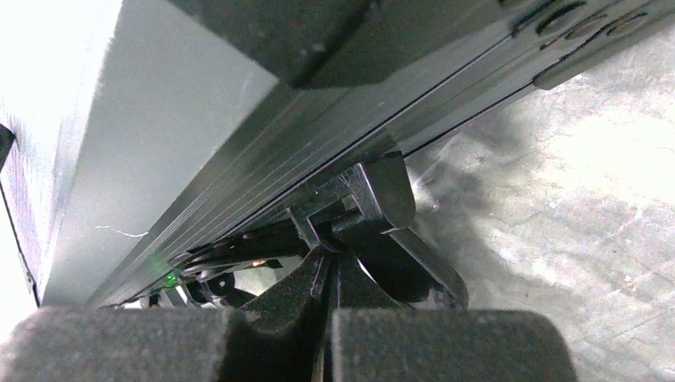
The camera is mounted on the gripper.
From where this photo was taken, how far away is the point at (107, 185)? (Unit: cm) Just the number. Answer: 6.8
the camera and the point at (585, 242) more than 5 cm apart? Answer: Yes.
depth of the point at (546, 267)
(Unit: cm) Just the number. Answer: 11.1
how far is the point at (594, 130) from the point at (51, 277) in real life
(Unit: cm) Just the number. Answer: 17.6
